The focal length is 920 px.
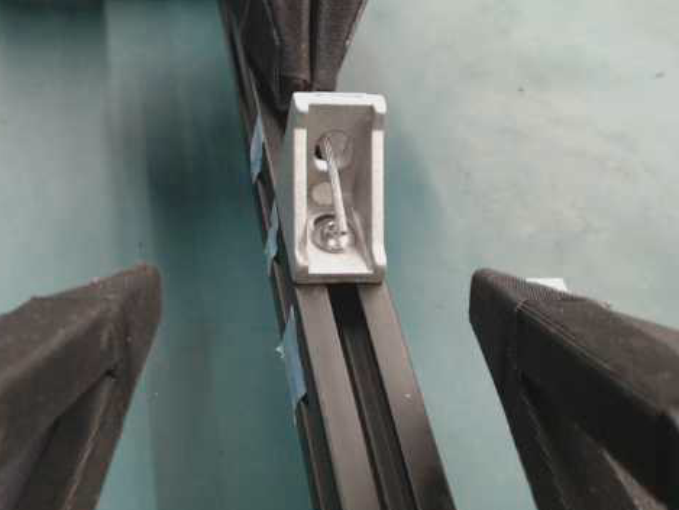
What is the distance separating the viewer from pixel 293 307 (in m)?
0.190

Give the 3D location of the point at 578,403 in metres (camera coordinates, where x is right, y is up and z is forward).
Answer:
(0.031, -0.019, 0.121)

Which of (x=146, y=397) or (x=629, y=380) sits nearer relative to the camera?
(x=629, y=380)

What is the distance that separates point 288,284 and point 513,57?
0.574ft

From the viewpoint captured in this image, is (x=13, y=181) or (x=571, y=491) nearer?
(x=571, y=491)

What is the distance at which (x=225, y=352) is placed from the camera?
0.217m

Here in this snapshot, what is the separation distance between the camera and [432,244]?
0.257 metres

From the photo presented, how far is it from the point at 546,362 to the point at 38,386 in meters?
0.069

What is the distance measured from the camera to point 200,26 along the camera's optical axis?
1.030ft

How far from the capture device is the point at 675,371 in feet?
0.349

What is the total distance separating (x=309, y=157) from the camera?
0.645 feet

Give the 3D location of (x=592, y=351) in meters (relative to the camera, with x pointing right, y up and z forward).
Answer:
(0.031, -0.012, 0.116)

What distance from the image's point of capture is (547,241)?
266 millimetres

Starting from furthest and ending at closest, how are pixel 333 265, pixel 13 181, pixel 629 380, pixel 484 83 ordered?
1. pixel 484 83
2. pixel 13 181
3. pixel 333 265
4. pixel 629 380

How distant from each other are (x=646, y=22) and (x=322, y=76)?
0.216 metres

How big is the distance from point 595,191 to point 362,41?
0.098 meters

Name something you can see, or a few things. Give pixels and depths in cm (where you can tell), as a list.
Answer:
- rail (374, 386): 17.9 cm
- wire (338, 196)

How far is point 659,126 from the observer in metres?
0.317
